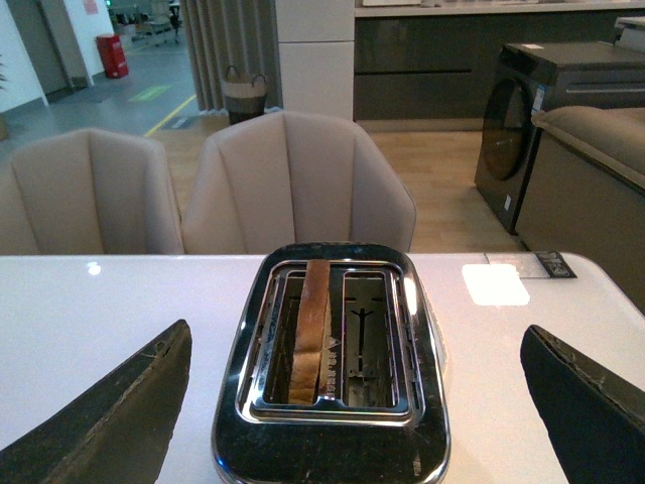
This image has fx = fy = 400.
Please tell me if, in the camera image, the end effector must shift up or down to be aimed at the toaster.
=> Down
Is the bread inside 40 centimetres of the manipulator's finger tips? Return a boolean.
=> True
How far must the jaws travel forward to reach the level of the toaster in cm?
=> 12 centimetres
